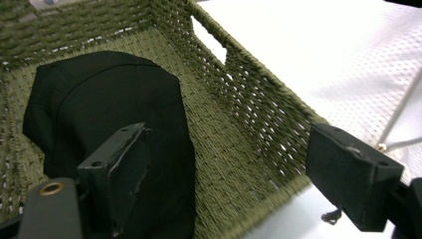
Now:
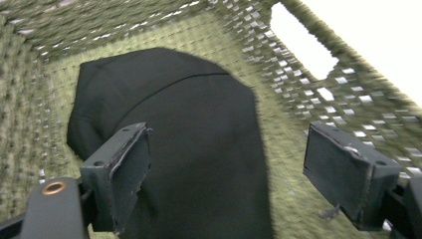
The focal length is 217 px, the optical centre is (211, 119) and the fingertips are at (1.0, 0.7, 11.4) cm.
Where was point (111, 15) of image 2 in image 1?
[68, 30]
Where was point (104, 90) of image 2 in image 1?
[54, 80]
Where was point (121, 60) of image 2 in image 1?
[71, 60]
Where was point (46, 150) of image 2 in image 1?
[2, 138]
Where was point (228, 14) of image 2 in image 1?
[167, 28]
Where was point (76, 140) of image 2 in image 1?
[30, 126]
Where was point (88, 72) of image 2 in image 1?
[42, 71]
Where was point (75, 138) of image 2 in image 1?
[29, 125]
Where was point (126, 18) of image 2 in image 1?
[82, 33]
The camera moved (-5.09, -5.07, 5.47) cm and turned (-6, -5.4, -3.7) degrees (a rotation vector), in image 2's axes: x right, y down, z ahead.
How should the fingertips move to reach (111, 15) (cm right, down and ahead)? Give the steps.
Same point in image 1: (68, 30)
Lens distortion: small
Corrected for the turn = (68, 30) rotated by (6, 5.4, 3.7) degrees = (96, -1)
Parallax in y = -1 - 15 = -16 px
Pixels from centre = -1 - 119 = -120 px
Depth = (focal length * move down - pixels from centre * move ahead) / parallax = (217 * (-5.07) - (-120) * 5.47) / (-16) = (-1100.19 - (-656.4)) / (-16) = -443.79 / (-16) = 27.7 cm
Right of the camera ~ -12.9 cm
Down from the camera ~ -13.5 cm
Offset = (right, down, depth) - fingertips = (-12.9, -13.5, 27.7) - (1.0, 0.7, 11.4) = (-13.9, -14.2, 16.3) cm
Between the fingers? no
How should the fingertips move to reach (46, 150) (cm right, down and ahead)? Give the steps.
Same point in image 1: (2, 138)
Lens distortion: small
Corrected for the turn = (2, 138) rotated by (6, 5.4, 3.7) degrees = (38, 103)
Parallax in y = 103 - 150 = -47 px
Pixels from centre = 103 - 119 = -16 px
Depth = (focal length * move down - pixels from centre * move ahead) / parallax = (217 * (-5.07) - (-16) * 5.47) / (-47) = (-1100.19 - (-87.52)) / (-47) = -1012.67 / (-47) = 21.5 cm
Right of the camera ~ -16.5 cm
Down from the camera ~ 3.1 cm
Offset = (right, down, depth) - fingertips = (-16.5, 3.1, 21.5) - (1.0, 0.7, 11.4) = (-17.5, 2.4, 10.1) cm
Between the fingers? no
